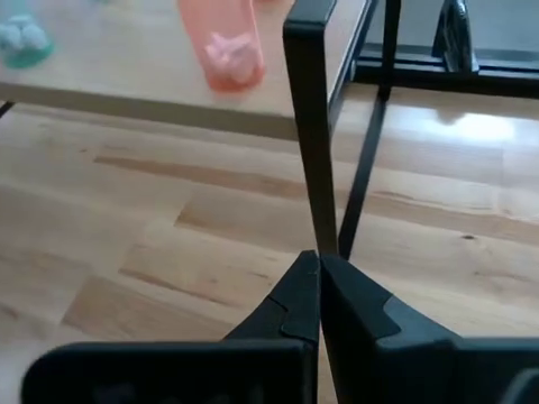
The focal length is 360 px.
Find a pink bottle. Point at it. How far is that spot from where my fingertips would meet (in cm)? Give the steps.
Where the fingertips would meet: pixel (323, 264), depth: about 10.9 cm
Pink bottle: pixel (219, 20), depth: about 11.2 cm
Ahead = object depth - fingertip depth = 11.2 - 10.9 = 0.3 cm
Right of the fingertips: about -3.2 cm
Down from the fingertips: about -7.5 cm
Straight-line distance = sqrt(ahead^2 + right^2 + down^2) = sqrt(0.3^2 + (-3.2)^2 + (-7.5)^2) = 8.2 cm
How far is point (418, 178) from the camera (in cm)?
28.4
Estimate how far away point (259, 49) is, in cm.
12.4
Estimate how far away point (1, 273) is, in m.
0.277
